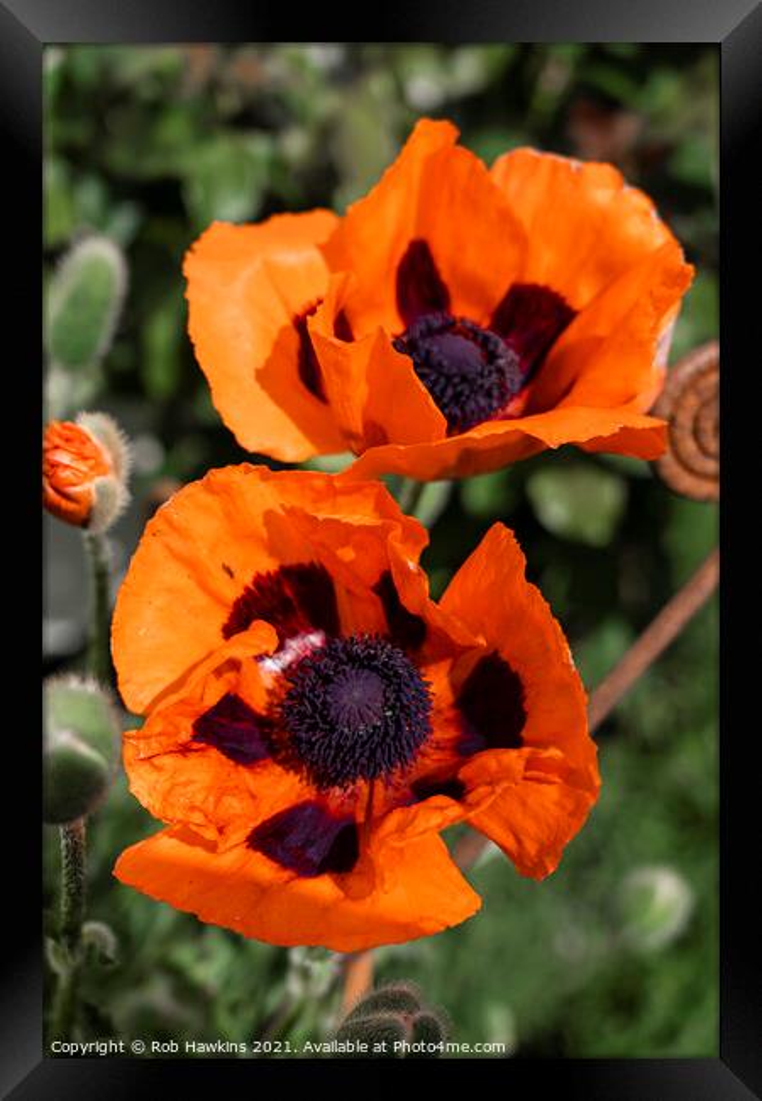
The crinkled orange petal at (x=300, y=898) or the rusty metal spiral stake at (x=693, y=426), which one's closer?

the crinkled orange petal

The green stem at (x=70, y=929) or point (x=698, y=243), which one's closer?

the green stem at (x=70, y=929)

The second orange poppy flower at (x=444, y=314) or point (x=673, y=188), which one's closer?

the second orange poppy flower at (x=444, y=314)

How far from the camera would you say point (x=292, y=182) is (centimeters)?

around 73.8 centimeters

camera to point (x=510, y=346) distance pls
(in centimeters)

around 54.2 centimeters

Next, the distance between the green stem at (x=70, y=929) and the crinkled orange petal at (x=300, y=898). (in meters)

around 0.084 meters

